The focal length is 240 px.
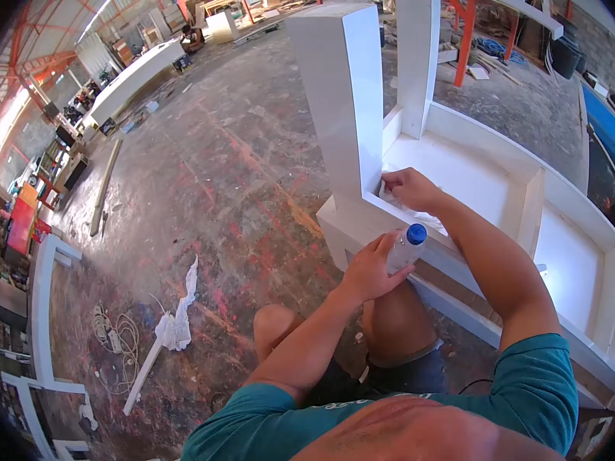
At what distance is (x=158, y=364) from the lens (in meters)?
0.93

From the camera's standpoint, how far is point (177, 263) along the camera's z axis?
121.3 centimetres

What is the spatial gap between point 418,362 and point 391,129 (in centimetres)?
59.8

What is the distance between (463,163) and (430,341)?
0.47 metres

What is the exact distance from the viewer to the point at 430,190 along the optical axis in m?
0.38

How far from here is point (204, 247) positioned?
1.21 m

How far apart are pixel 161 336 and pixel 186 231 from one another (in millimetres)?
634

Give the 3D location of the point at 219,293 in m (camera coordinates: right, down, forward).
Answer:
(-0.427, 0.309, 1.067)

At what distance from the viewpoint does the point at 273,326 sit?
458mm

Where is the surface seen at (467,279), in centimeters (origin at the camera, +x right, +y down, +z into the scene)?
(33.5, 10.5, 40.6)

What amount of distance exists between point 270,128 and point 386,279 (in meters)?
1.41

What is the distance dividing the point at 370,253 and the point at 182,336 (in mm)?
1066

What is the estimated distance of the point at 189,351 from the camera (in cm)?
96.2

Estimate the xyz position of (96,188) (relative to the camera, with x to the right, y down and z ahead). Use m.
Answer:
(-2.569, -0.482, 1.971)

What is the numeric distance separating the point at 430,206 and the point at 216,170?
4.604 ft

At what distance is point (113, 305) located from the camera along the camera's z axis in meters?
1.18

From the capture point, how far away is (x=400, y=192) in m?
0.42

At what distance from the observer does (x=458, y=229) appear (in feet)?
1.13
